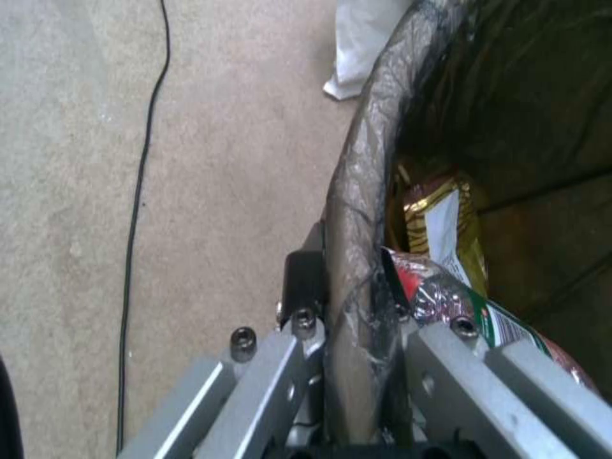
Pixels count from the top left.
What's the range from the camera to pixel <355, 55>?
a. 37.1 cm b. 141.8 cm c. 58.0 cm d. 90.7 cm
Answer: c
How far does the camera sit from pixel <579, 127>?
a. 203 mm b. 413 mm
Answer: a
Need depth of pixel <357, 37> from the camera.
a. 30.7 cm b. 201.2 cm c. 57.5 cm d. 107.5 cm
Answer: c
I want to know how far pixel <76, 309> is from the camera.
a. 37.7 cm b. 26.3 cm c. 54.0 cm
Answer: a
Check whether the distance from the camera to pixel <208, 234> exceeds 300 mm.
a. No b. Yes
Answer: b
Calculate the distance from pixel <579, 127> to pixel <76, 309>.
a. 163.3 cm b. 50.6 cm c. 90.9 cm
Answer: b
